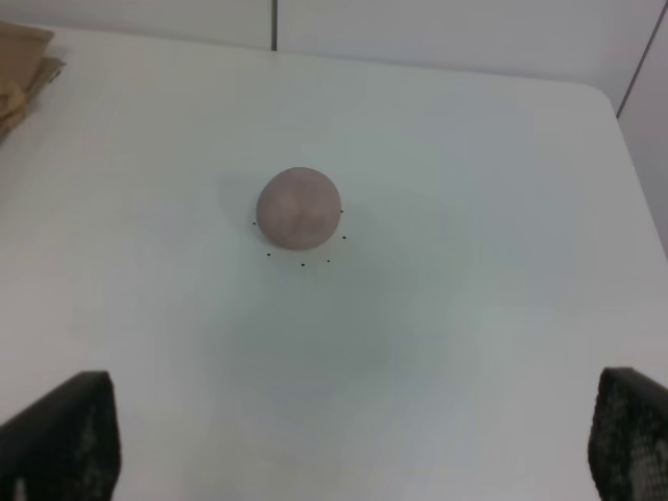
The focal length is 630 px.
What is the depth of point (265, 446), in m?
0.392
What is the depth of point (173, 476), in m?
0.376
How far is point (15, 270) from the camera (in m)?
0.470
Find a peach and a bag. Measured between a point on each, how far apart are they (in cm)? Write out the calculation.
Peach: pixel (301, 207), depth ≈ 47.9 cm
Bag: pixel (21, 63), depth ≈ 57.6 cm
Offset across the image ≈ 28.9 cm
Depth offset = 57.6 - 47.9 = 9.7 cm
Straight-line distance = √(offset across the image² + depth offset²) = √(28.9² + 9.7²) = 30.5 cm
